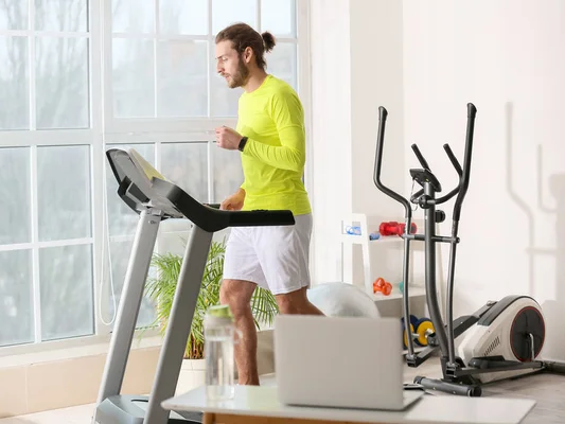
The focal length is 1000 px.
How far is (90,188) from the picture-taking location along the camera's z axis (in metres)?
4.95

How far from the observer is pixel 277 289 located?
12.8 feet

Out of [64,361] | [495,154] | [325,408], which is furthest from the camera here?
[495,154]

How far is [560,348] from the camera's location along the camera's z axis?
5.25 metres

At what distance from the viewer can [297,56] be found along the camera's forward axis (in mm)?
5802

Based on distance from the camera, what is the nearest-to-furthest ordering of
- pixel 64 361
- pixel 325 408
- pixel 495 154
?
pixel 325 408 < pixel 64 361 < pixel 495 154

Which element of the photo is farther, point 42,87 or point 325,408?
point 42,87

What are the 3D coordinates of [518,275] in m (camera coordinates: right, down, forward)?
(1.28, 0.34, 5.41)

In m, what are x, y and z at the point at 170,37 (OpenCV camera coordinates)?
(-0.59, -0.91, 5.21)

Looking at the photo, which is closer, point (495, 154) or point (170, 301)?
point (170, 301)

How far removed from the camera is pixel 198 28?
5331mm

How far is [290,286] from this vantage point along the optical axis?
391 cm

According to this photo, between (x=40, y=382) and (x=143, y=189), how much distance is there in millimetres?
1645

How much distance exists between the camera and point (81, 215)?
16.2 ft

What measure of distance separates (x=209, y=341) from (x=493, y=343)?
2.99m

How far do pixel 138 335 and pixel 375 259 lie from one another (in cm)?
155

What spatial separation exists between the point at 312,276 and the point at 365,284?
1.25 feet

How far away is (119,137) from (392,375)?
10.6ft

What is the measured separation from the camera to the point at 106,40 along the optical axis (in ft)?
16.4

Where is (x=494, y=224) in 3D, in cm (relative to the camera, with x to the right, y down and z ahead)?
(117, 7, 549)

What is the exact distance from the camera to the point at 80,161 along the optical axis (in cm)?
495

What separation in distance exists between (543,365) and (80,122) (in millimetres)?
2662
